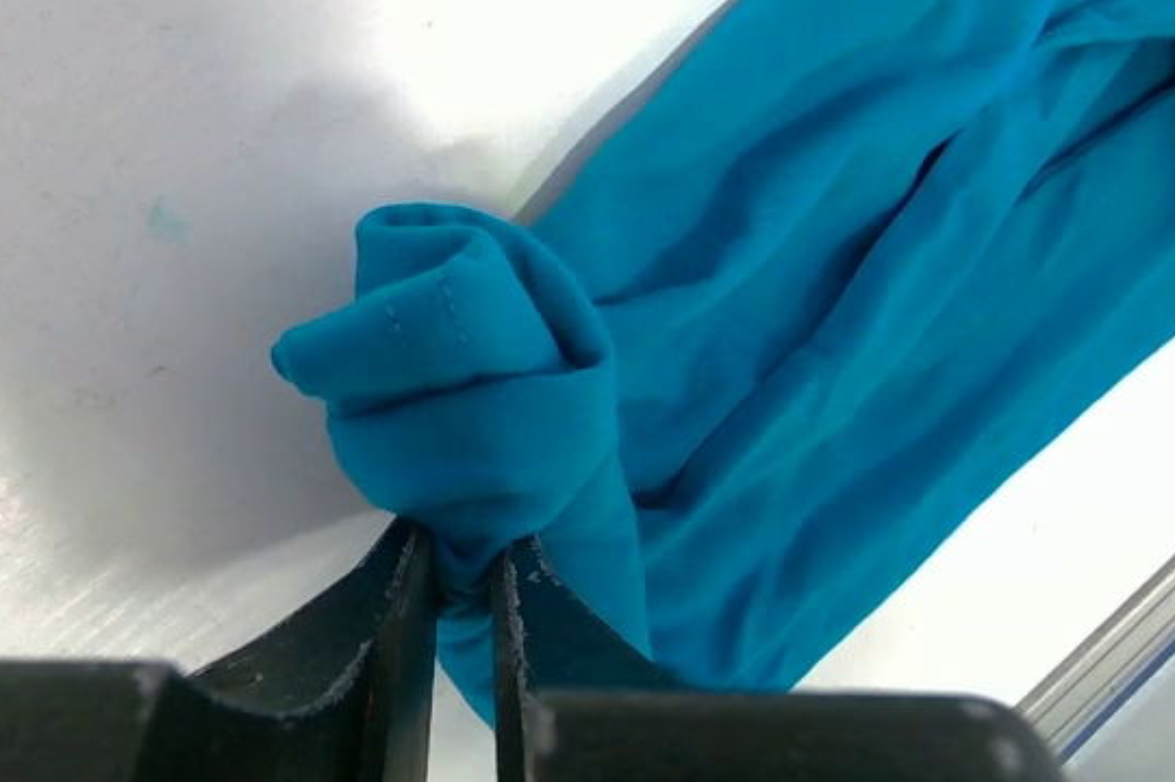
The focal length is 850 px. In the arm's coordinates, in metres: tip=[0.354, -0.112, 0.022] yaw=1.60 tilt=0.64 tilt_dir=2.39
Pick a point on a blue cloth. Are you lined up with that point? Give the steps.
Blue cloth: at (889, 231)
Spot straight below the gripper: (442, 493)
Offset right in the picture ~ 0.100 m
Offset up in the picture ~ 0.041 m
Picture right, in the arm's axes = (cos(yaw), sin(yaw)) = (cos(1.60), sin(1.60)) = (-0.029, 1.000)
Picture up, in the arm's axes = (-sin(yaw), cos(yaw)) = (-1.000, -0.029)
Move = offset right * picture right + offset up * picture up = 0.100 * (-0.029, 1.000) + 0.041 * (-1.000, -0.029) = (-0.044, 0.099) m
New position = tip + move = (0.354, -0.112) + (-0.044, 0.099) = (0.310, -0.013) m
Distance to move = sqrt((-0.044)**2 + 0.099**2) = 0.108 m
Lined up (within 0.02 m)? 0.108 >= 0.02, so no
